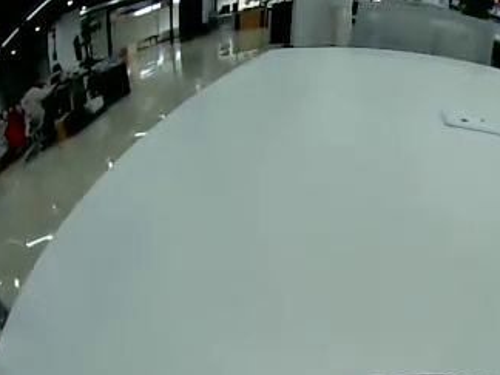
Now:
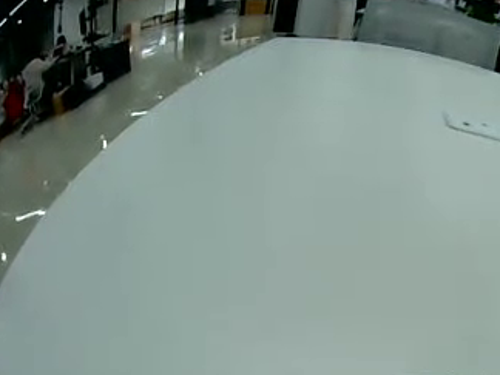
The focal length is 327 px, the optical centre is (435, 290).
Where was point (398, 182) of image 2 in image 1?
[398, 184]
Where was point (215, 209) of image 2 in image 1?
[217, 222]
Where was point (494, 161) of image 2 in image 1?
[494, 156]
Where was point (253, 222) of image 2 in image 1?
[255, 233]
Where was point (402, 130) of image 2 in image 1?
[399, 131]
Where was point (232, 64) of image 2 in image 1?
[229, 78]
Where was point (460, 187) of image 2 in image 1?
[460, 184]
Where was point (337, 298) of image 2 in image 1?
[338, 302]
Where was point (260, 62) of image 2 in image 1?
[256, 75]
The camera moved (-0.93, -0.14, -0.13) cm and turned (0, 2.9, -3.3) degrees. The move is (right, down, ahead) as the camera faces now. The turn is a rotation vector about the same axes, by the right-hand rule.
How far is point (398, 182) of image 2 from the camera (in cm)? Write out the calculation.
Same point in image 1: (398, 184)
Lens distortion: too large to triangulate
Estimated depth ≈ 27.8 cm
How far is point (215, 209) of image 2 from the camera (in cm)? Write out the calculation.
Same point in image 1: (217, 222)
Lens distortion: too large to triangulate
Estimated depth ≈ 20.2 cm
